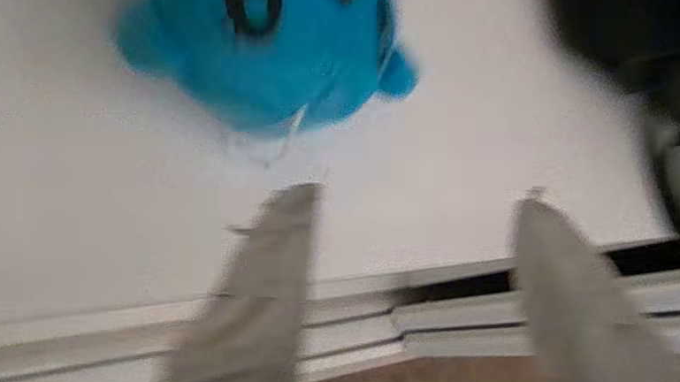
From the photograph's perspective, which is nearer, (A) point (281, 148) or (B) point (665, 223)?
(A) point (281, 148)

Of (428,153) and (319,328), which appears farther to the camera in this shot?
(319,328)

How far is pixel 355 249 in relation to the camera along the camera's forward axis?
0.286m

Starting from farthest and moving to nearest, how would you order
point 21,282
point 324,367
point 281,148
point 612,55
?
point 324,367
point 612,55
point 281,148
point 21,282

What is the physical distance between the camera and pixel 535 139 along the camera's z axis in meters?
0.385

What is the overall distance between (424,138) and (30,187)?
201 mm

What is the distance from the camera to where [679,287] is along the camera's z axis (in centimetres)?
46.0

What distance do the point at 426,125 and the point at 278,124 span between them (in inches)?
4.84

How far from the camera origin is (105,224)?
0.760 ft

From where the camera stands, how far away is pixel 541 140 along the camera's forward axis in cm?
38.8

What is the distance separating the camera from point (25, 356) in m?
0.592

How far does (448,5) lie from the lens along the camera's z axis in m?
0.378

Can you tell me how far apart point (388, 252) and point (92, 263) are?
14.0 centimetres

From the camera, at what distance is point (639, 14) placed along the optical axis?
14.90 inches

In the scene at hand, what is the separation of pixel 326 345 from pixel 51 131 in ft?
1.997

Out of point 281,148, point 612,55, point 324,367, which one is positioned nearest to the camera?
point 281,148

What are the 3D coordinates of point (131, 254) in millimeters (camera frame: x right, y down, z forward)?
(-83, 26, 233)

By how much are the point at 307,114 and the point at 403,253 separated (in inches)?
3.89

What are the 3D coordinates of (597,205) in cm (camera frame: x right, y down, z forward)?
(18.2, 1.0, 40.1)

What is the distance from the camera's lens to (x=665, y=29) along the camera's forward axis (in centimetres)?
37.6

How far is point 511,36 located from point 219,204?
0.824 feet

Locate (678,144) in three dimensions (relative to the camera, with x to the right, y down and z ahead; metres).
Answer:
(0.270, -0.037, 0.451)
